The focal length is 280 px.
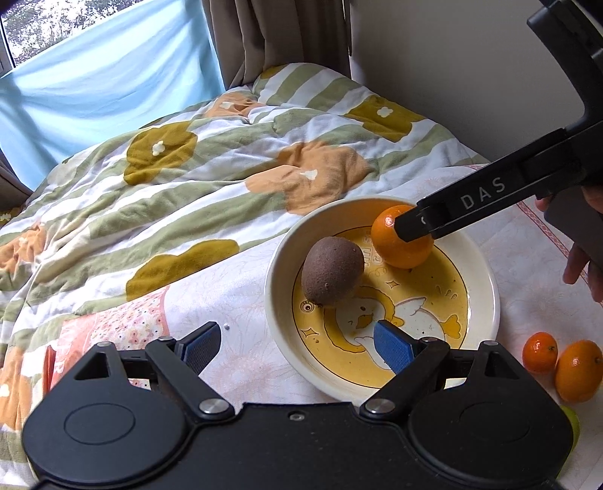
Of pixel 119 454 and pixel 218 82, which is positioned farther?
pixel 218 82

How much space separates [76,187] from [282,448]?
41.27 inches

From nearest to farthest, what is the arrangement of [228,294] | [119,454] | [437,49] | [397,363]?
[119,454], [397,363], [228,294], [437,49]

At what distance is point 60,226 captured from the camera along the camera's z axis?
60.7 centimetres

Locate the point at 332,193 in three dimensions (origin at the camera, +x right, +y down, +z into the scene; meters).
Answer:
(0.073, -0.143, 0.575)

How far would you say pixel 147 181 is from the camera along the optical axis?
66.9cm

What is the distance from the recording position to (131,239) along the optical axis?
576 mm

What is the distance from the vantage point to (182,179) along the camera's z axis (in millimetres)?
652

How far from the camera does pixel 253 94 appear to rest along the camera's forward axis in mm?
955

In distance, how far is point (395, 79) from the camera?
93.0cm

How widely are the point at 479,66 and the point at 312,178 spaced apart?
681 millimetres

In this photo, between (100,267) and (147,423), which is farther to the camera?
(100,267)

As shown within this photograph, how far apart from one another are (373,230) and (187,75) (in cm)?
127.2

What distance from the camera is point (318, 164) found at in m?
0.62

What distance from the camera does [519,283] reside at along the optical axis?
22.7 cm

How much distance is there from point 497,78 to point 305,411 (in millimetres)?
967

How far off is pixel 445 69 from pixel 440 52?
0.07m

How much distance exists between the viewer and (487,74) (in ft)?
1.86

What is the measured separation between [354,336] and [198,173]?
595mm

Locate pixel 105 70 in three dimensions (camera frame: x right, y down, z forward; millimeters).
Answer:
(-838, -834, 793)

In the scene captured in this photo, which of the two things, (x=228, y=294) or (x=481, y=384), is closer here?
(x=481, y=384)

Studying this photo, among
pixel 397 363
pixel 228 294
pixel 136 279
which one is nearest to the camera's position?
pixel 397 363

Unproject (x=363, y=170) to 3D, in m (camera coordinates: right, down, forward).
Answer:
(0.153, -0.208, 0.609)
